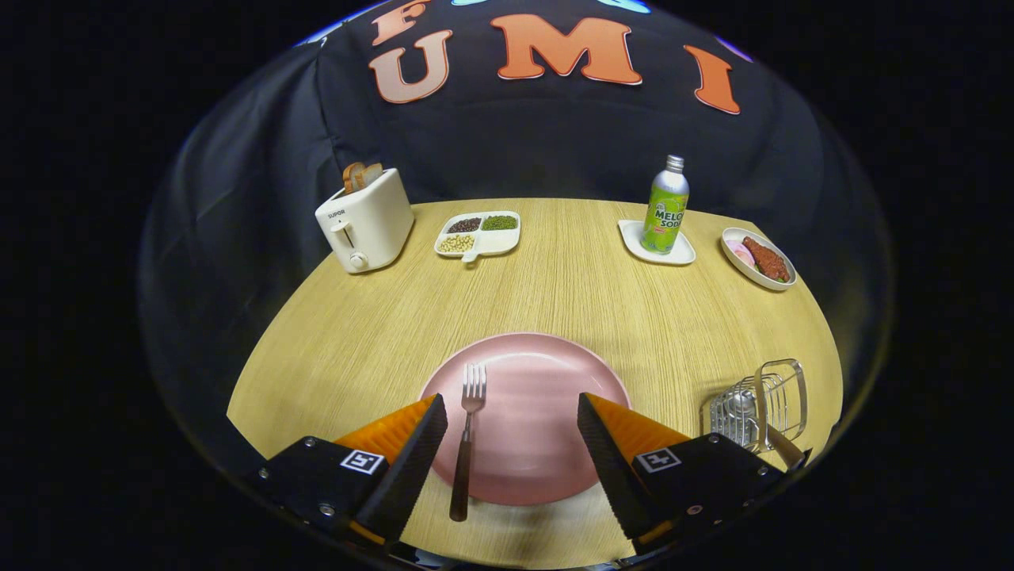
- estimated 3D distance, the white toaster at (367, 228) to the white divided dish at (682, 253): 21 in
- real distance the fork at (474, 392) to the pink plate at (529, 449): 3 in
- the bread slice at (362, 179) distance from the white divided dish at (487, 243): 10 in
